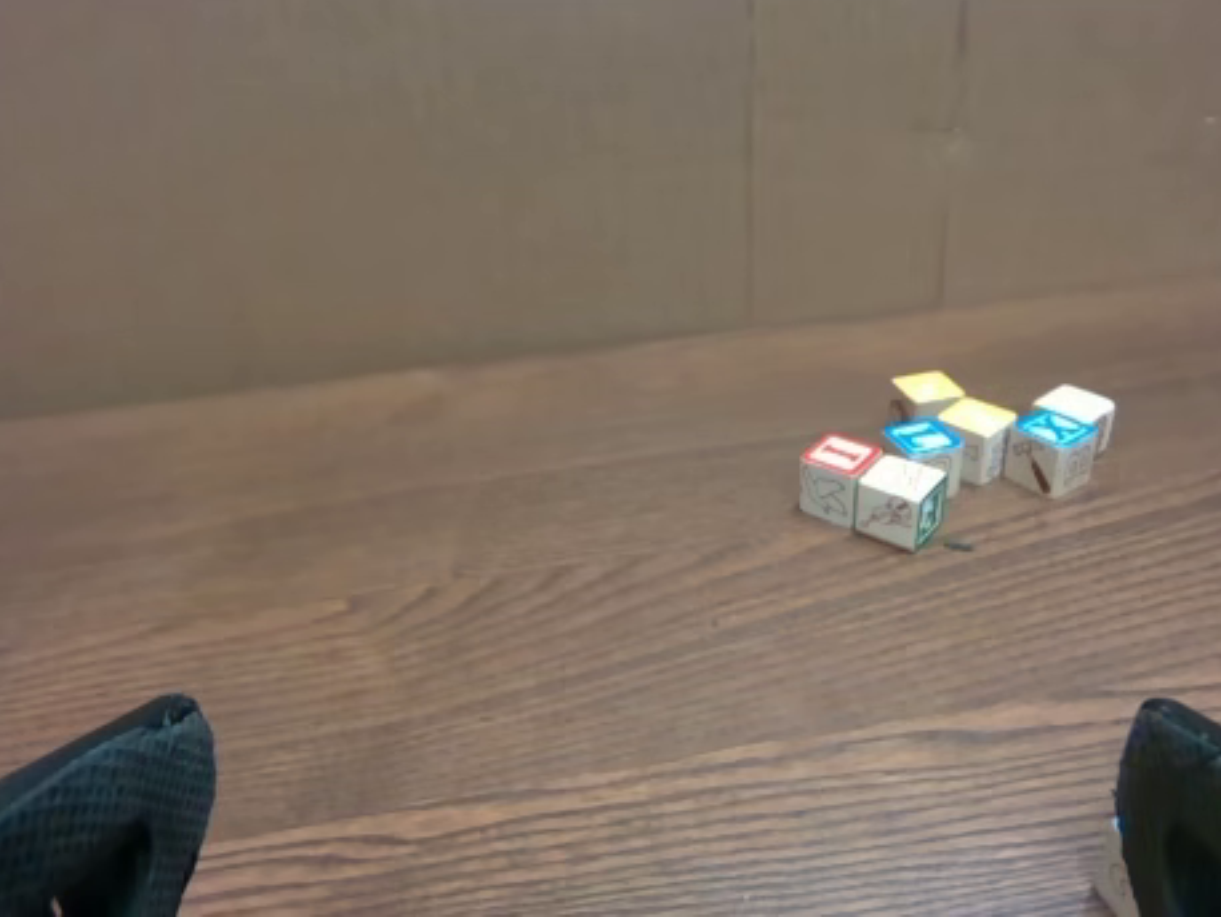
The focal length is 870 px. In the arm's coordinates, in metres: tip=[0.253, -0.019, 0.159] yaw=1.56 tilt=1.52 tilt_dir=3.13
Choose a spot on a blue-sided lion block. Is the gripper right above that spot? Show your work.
Blue-sided lion block: at (926, 441)
Spot straight below the gripper: below the image
Gap right in the image ≈ 0.126 m
Gap up in the image ≈ 0.300 m
Image right, in the arm's axes = (cos(yaw), sin(yaw)) = (cos(1.56), sin(1.56)) = (0.011, 1.000)
Image up, in the arm's axes = (-sin(yaw), cos(yaw)) = (-1.000, 0.011)
Move = gap right × image right + gap up × image up = 0.126 × (0.011, 1.000) + 0.300 × (-1.000, 0.011) = (-0.299, 0.129) m
Goal = tip + move = (0.253, -0.019) + (-0.299, 0.129) = (-0.046, 0.110) m
Distance to move = √((-0.299)² + 0.129²) = 0.326 m
Lined up (within 0.02 m)? 0.326 ≥ 0.02, so no
